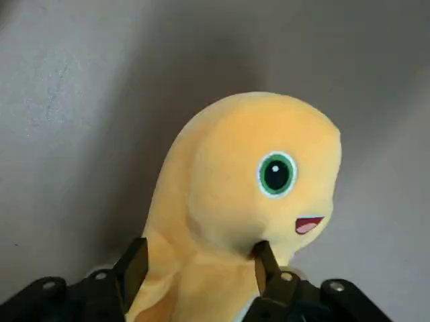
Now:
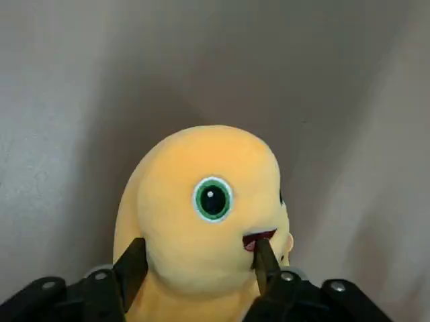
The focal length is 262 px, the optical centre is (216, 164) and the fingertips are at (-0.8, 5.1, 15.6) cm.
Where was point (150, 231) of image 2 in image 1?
[205, 192]
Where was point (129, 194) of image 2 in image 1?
[184, 147]
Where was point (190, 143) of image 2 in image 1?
[262, 111]
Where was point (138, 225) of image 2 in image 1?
[189, 182]
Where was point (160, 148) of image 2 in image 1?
[226, 107]
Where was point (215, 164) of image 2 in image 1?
[286, 140]
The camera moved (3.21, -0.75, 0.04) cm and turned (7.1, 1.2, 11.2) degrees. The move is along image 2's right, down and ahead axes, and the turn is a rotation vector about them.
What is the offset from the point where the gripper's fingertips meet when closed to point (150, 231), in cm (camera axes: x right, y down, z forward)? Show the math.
In image 1: (205, 192)
Lens distortion: small
With the camera's turn undone = (205, 192) rotated by (-7.1, -1.2, -11.2) degrees = (208, 227)
Disparity in x = 208 - 150 = 58 px
Pixels from centre = 208 - 216 = -8 px
Depth = (focal length × move right - pixels from centre × move ahead) / disparity = (262 × 3.21 - (-8) × 0.04) / 58 = (841.02 - (-0.32)) / 58 = 841.34 / 58 = 14.5 cm
Right of the camera = (x - centre x) × depth / focal length = (150 - 216) × 14.5 / 262 = -3.7 cm
Down from the camera = (y - centre y) × depth / focal length = (231 - 164) × 14.5 / 262 = 3.7 cm
From the fingertips = (right, down, depth) - fingertips = (-3.7, 3.7, 14.5) - (-0.8, 5.1, 15.6) = (-2.9, -1.4, -1.1) cm
Between the fingers? maybe
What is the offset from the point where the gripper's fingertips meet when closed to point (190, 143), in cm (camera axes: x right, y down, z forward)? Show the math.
In image 1: (262, 111)
Lens distortion: small
With the camera's turn undone = (262, 111) rotated by (-7.1, -1.2, -11.2) degrees = (248, 137)
Disparity in x = 248 - 190 = 58 px
Pixels from centre = 248 - 216 = 32 px
Depth = (focal length × move right - pixels from centre × move ahead) / disparity = (262 × 3.21 - 32 × 0.04) / 58 = (841.02 - 1.28) / 58 = 839.74 / 58 = 14.5 cm
Right of the camera = (x - centre x) × depth / focal length = (190 - 216) × 14.5 / 262 = -1.4 cm
Down from the camera = (y - centre y) × depth / focal length = (143 - 164) × 14.5 / 262 = -1.2 cm
From the fingertips = (right, down, depth) - fingertips = (-1.4, -1.2, 14.5) - (-0.8, 5.1, 15.6) = (-0.6, -6.3, -1.1) cm
Between the fingers? no
